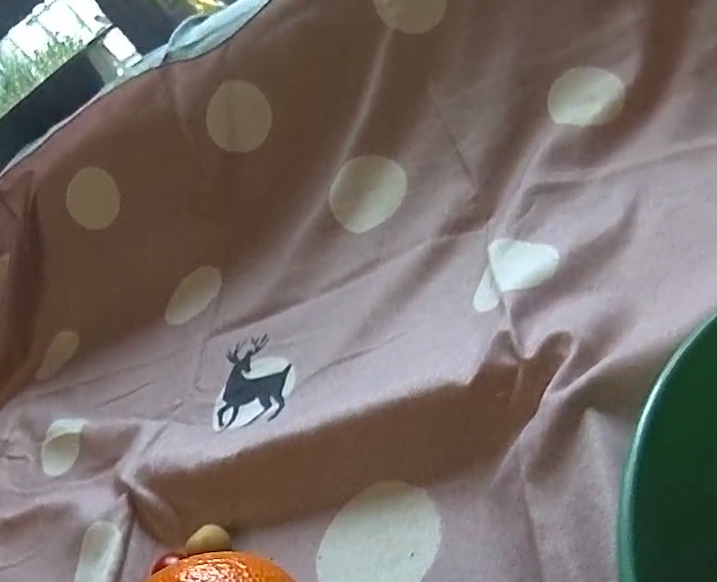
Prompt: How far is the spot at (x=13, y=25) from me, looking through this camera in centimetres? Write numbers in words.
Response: One hundred four centimetres

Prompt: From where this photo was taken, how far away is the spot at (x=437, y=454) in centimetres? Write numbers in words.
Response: Thirty centimetres

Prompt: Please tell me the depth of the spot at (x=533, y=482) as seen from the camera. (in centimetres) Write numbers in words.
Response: Twenty-five centimetres

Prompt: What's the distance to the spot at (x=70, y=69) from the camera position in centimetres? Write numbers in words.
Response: One hundred seventeen centimetres

